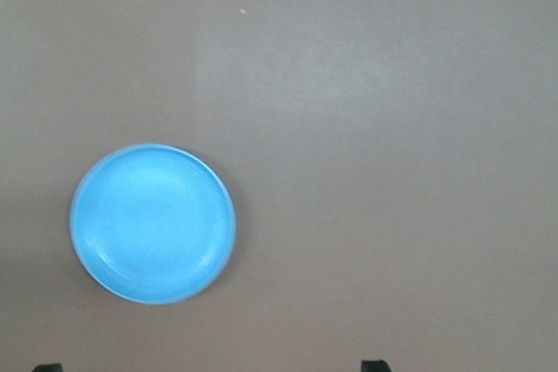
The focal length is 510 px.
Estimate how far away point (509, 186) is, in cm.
65.2
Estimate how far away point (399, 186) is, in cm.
64.7
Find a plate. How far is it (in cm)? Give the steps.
Pixel: (152, 212)
Edge pixels: (70, 224), (234, 224)
Apparent span = 234 - 70 = 164 px
Physical span ≈ 20.1 cm
Distance from the camera = focal length × physical span / apparent span = 510 × 20.1 / 164 = 62.5 cm
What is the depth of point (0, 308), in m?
0.648
